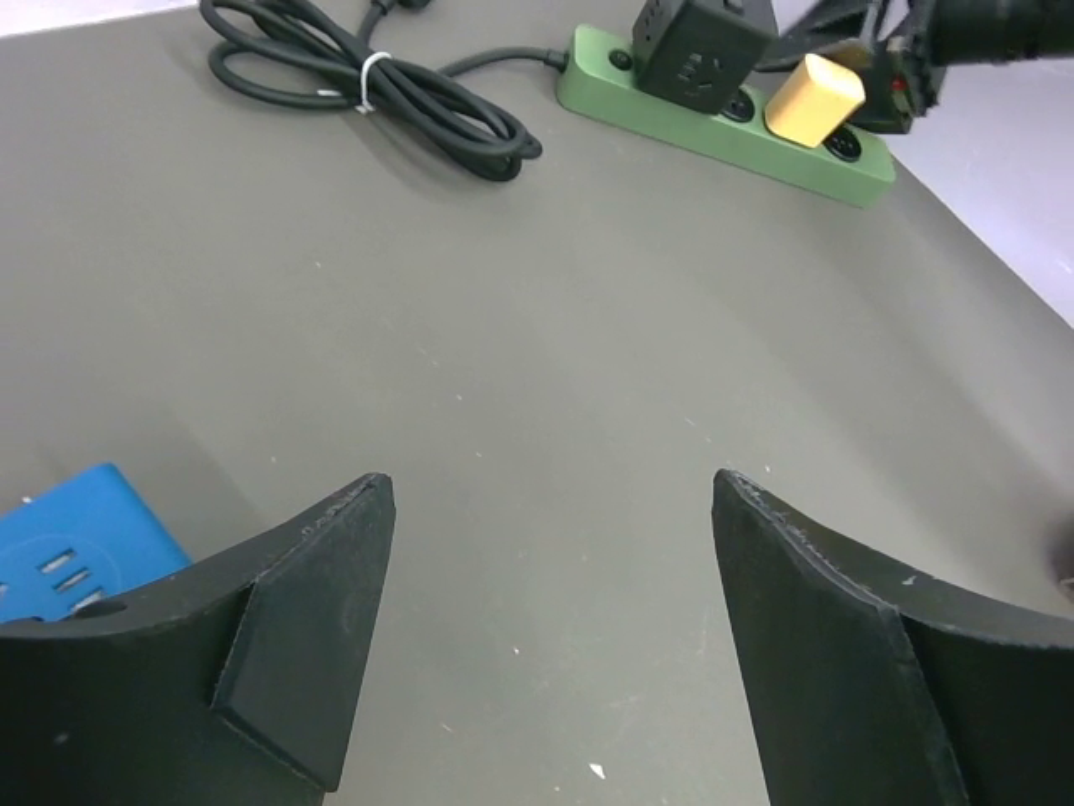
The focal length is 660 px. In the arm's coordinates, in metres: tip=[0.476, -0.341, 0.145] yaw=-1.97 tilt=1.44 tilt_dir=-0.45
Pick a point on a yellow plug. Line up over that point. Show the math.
Yellow plug: at (823, 93)
Spot straight below the gripper: (444, 617)
Offset right in the image ≈ 0.192 m
Offset up in the image ≈ 0.316 m
Image right, in the arm's axes = (cos(yaw), sin(yaw)) = (cos(-1.97), sin(-1.97)) = (-0.389, -0.921)
Image up, in the arm's axes = (-sin(yaw), cos(yaw)) = (0.921, -0.389)
Move = offset right × image right + offset up × image up = 0.192 × (-0.389, -0.921) + 0.316 × (0.921, -0.389) = (0.216, -0.300) m
Goal = tip + move = (0.476, -0.341) + (0.216, -0.300) = (0.692, -0.641) m
Length of the move = √(0.216² + (-0.300)²) = 0.370 m
Lined up before moving (within 0.02 m)? 0.370 ≥ 0.02, so no
